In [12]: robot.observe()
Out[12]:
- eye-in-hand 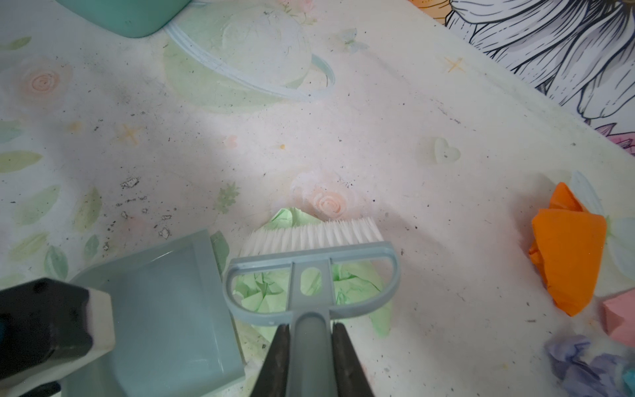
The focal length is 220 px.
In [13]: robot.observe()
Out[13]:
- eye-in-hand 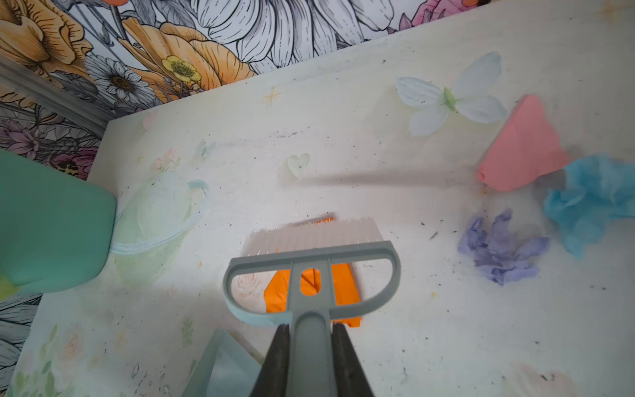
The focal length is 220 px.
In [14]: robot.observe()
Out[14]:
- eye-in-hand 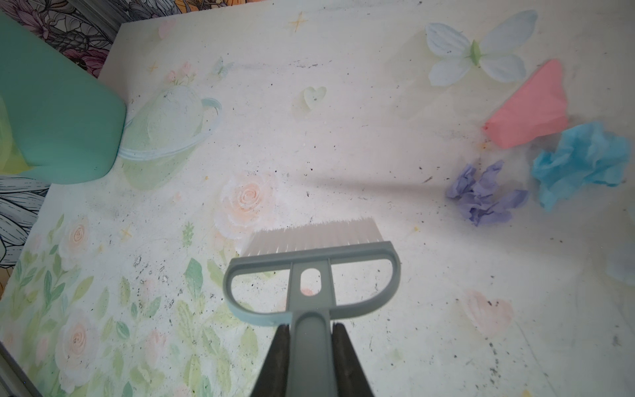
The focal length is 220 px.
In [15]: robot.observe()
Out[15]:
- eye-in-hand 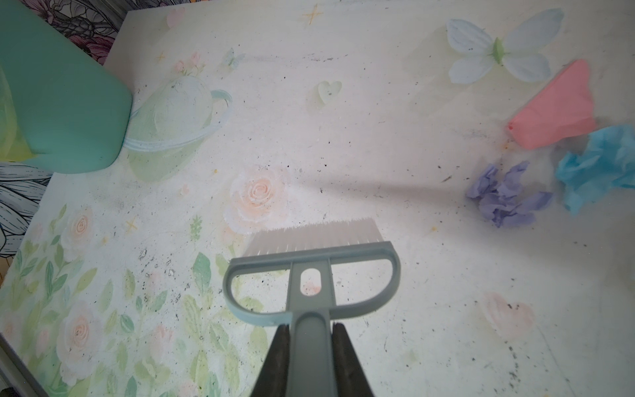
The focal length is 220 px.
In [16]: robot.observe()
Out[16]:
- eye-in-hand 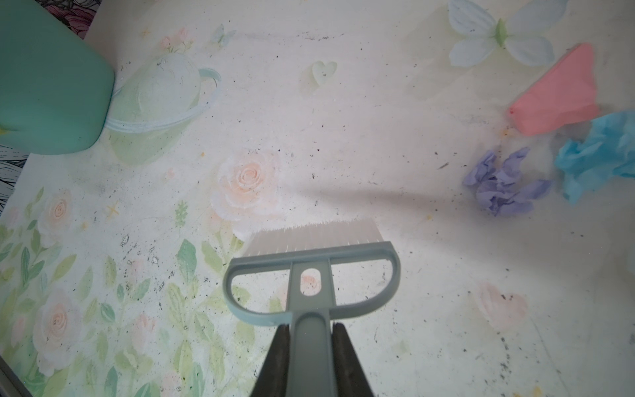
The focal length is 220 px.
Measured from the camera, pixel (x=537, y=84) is 20.8 centimetres away.
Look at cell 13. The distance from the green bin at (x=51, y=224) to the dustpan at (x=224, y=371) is 36.0 centimetres.
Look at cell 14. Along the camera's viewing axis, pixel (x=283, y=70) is 33.5 centimetres out.
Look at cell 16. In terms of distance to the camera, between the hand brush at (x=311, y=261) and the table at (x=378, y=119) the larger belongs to the table.
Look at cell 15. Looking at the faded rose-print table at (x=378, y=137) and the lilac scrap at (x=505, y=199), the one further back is the faded rose-print table.
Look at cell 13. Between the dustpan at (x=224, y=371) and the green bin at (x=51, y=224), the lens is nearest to the dustpan.
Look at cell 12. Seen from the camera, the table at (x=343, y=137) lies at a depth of 26.9 centimetres.
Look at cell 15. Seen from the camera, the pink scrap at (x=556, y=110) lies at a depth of 20.4 centimetres.
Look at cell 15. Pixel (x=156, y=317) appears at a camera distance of 31.2 centimetres.
